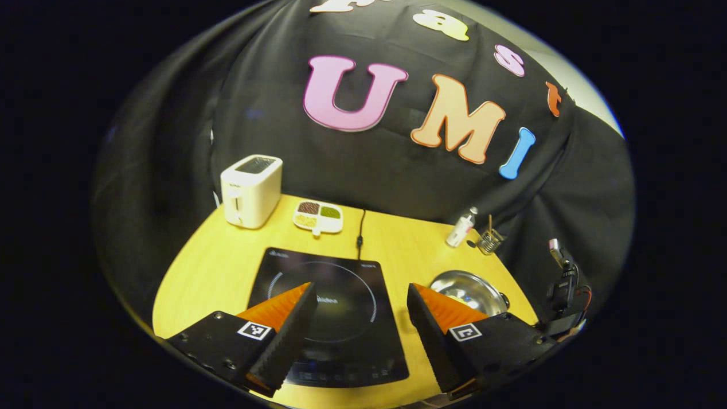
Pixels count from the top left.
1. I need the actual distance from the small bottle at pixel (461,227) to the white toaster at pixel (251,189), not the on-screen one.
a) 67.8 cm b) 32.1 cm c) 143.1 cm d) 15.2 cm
a
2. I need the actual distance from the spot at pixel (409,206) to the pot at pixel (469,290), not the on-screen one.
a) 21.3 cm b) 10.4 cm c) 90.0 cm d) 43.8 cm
d
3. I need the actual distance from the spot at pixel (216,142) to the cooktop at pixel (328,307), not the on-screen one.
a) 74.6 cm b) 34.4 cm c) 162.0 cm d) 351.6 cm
a
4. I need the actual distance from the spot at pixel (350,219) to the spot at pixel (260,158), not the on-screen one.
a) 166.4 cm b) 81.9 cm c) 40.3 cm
c
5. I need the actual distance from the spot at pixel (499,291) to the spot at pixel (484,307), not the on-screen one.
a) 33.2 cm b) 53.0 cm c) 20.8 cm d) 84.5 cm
c
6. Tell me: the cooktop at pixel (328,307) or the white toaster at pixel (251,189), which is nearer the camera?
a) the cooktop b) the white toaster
a
